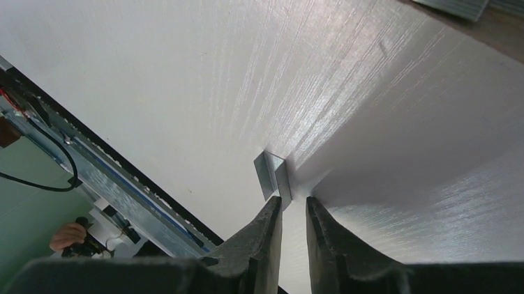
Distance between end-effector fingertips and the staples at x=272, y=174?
0.02 m
